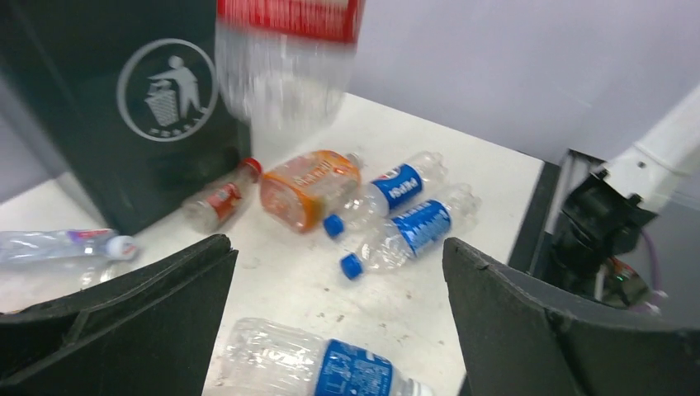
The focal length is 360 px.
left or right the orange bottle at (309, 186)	left
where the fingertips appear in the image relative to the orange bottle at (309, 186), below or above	below
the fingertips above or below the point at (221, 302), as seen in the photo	above
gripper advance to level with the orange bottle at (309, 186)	0.28 m
